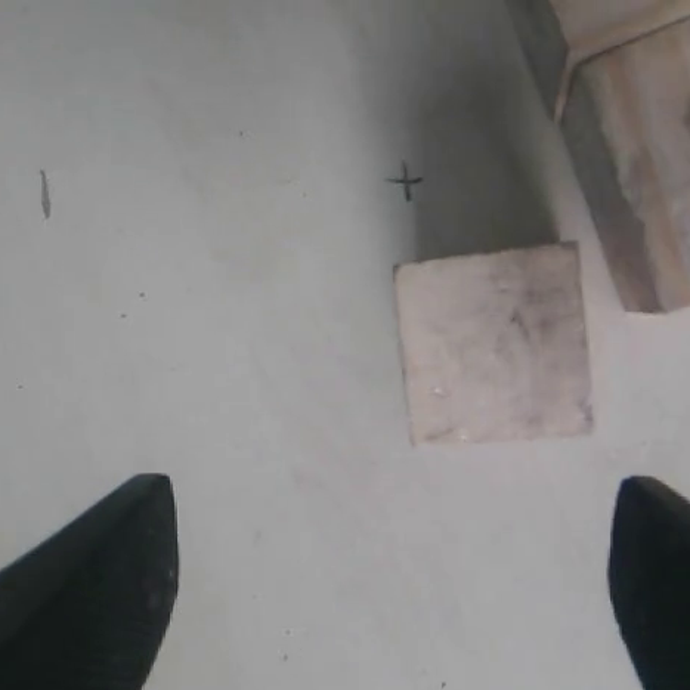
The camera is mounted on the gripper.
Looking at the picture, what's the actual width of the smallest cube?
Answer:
The smallest cube measures 3.8 centimeters across.
